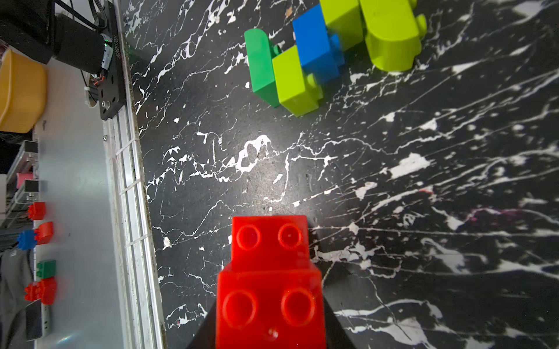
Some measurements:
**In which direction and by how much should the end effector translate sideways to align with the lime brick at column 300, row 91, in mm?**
right by 17 mm

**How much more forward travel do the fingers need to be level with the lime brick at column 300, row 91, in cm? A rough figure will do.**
7 cm

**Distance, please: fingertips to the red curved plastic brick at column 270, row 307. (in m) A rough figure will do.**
0.04 m

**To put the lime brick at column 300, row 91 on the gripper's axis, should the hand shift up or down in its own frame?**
up

